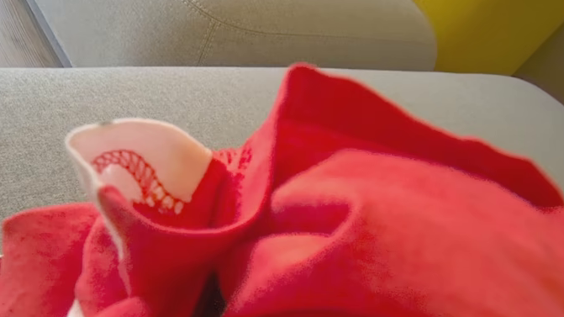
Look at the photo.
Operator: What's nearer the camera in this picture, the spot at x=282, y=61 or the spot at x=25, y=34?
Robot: The spot at x=282, y=61
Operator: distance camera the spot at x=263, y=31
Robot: Around 51.1 cm
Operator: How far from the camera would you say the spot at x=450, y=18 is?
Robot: Around 75.6 cm
